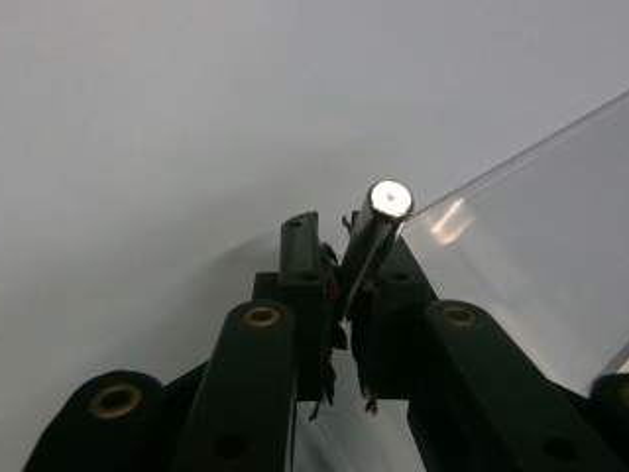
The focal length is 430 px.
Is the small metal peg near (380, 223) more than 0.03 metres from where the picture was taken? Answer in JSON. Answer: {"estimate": true}
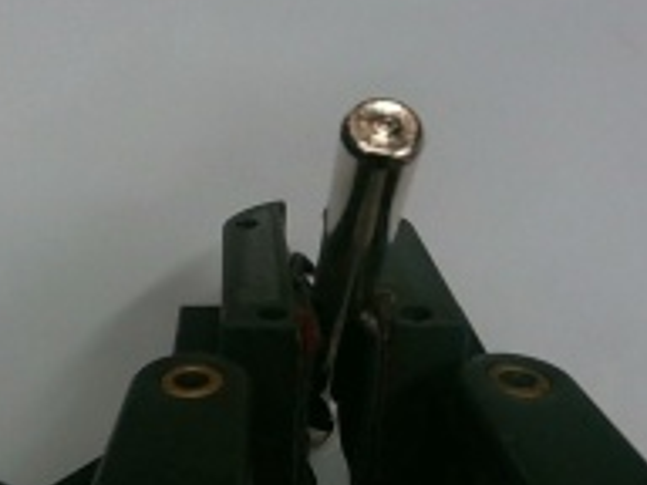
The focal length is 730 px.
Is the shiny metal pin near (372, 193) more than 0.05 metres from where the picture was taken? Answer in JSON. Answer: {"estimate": true}
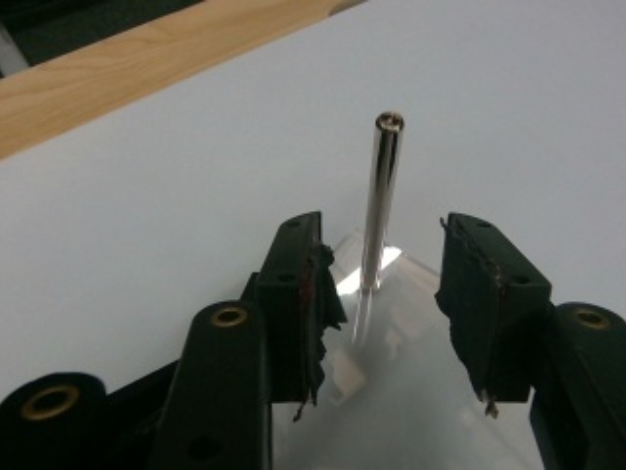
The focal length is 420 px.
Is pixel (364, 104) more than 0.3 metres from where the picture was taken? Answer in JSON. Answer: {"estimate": false}
